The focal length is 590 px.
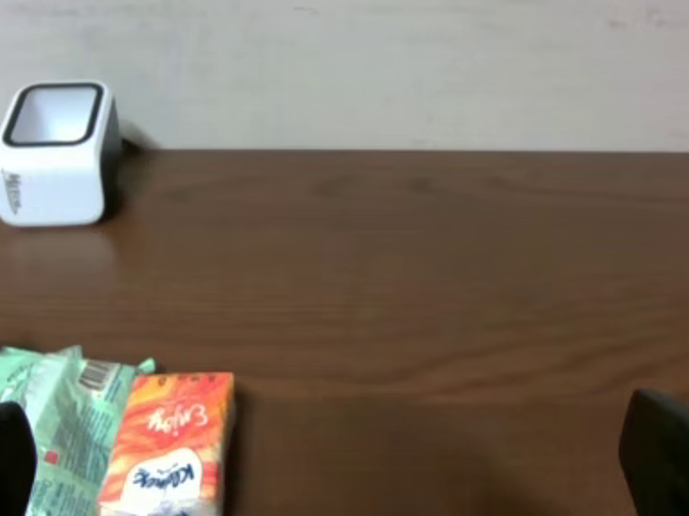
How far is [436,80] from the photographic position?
57.4cm

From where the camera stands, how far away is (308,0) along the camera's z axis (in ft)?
1.738

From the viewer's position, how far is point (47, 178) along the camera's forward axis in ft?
1.421

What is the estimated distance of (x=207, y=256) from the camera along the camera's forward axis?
0.432 meters

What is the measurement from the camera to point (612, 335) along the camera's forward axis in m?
0.367

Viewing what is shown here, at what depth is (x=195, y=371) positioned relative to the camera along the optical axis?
0.332m

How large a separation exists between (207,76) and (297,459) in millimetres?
409

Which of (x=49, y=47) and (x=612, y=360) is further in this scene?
(x=49, y=47)

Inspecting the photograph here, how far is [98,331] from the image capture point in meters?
0.358

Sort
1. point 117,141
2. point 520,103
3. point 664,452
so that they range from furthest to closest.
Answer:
point 520,103
point 117,141
point 664,452

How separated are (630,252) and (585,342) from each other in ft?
0.417

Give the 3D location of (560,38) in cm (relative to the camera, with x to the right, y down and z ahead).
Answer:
(20.5, -21.0, 55.8)

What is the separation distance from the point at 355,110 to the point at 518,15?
17.7cm

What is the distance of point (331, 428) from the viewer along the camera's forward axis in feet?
0.984

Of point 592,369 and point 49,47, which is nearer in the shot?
point 592,369

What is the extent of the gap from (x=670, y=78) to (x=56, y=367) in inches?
23.57

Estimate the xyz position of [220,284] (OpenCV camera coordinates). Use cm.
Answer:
(-8.6, 1.8, 40.1)

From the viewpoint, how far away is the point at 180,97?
574mm

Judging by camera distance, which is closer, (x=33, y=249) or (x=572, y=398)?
(x=572, y=398)

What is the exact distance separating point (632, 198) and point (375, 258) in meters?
0.257

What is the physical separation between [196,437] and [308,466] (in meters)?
0.057

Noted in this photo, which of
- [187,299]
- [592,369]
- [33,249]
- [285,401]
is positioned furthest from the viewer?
[33,249]

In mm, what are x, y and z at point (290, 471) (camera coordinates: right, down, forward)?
(-26, 101, 277)
